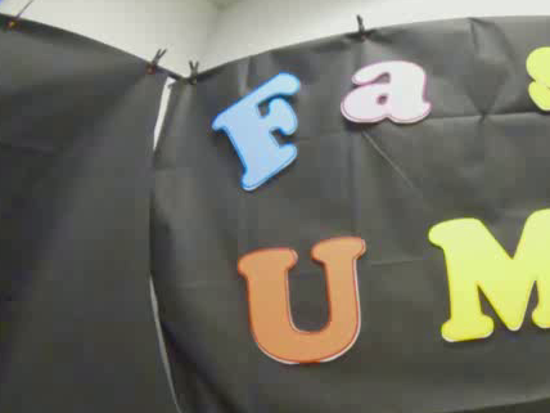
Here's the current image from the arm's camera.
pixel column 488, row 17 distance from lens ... 108.0 centimetres
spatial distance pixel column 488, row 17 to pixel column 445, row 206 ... 74.8 centimetres
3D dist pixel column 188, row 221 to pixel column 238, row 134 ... 30.2 centimetres
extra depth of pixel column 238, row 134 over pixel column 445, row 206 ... 32.0 centimetres
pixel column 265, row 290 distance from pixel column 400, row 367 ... 37.2 centimetres
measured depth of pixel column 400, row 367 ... 78.4 centimetres
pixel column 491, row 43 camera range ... 103.0 centimetres
